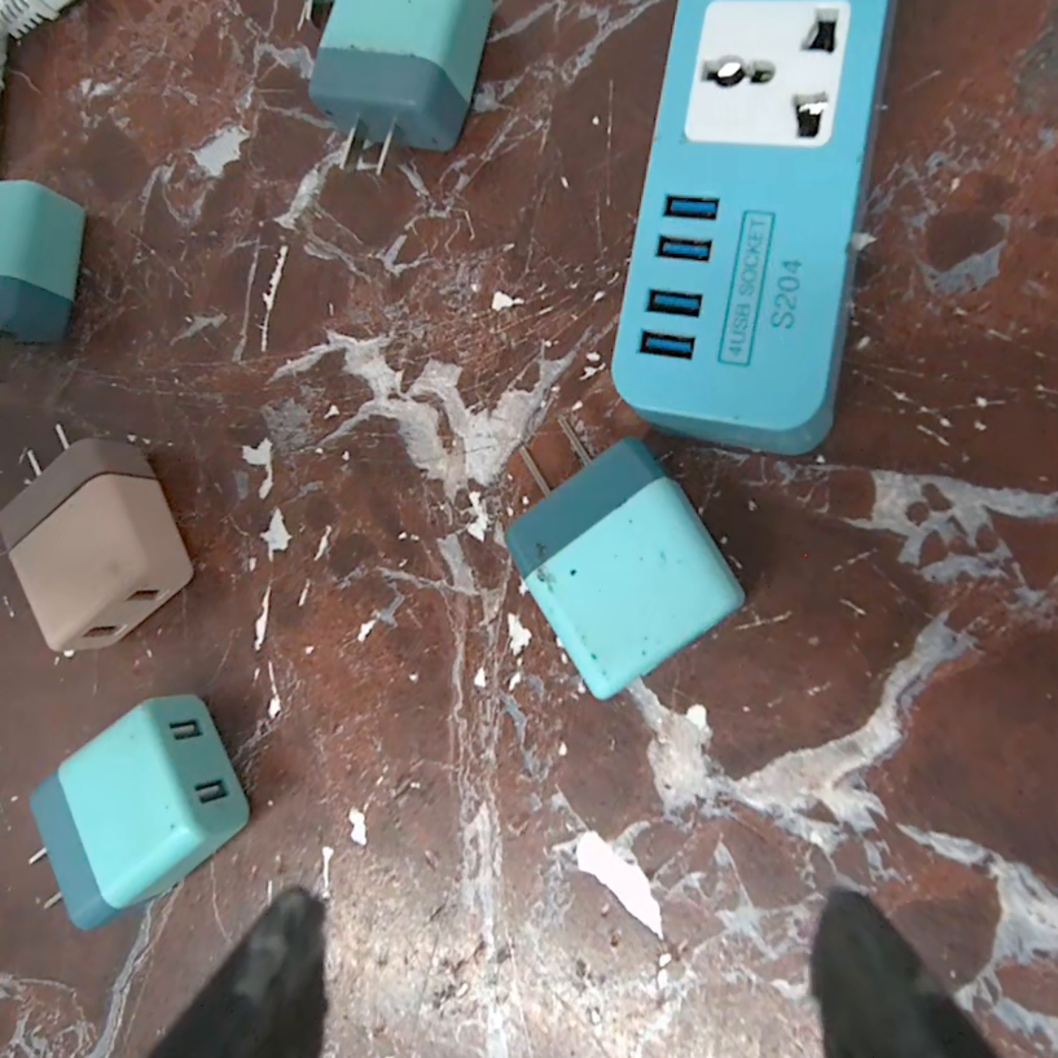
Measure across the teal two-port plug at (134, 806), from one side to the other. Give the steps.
Physical span ≈ 4.3 cm
Edge pixels: (94, 738), (179, 882)
Span in the image = √((179 - 94)² + (882 - 738)²) = 167 px
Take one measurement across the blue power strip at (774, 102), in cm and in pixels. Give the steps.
Physical span ≈ 4.9 cm
Edge pixels: (666, 83), (873, 121)
Span in the image = √((873 - 666)² + (121 - 83)²) = 210 px
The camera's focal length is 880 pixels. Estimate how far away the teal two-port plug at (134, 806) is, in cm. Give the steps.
Distance = focal length · physical span / span in the image = 880 · 4.3 / 167 = 22.7 cm
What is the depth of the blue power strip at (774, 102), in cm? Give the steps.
Distance = focal length · physical span / span in the image = 880 · 4.9 / 210 = 20.5 cm
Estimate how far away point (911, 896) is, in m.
0.197
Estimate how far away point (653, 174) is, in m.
0.211
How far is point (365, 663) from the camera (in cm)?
24.9
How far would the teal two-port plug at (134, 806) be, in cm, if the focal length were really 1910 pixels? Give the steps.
Distance = focal length · physical span / span in the image = 1910 · 4.3 / 167 = 49.2 cm
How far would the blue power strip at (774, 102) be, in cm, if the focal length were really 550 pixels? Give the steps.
Distance = focal length · physical span / span in the image = 550 · 4.9 / 210 = 12.8 cm
